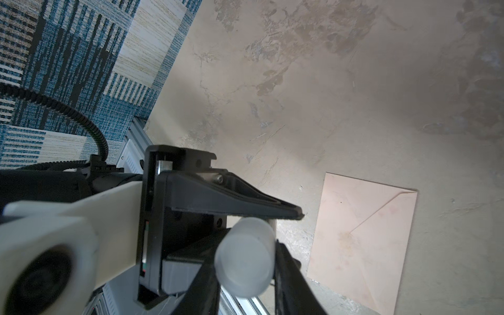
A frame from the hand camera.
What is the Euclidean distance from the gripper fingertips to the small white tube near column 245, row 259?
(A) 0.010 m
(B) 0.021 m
B

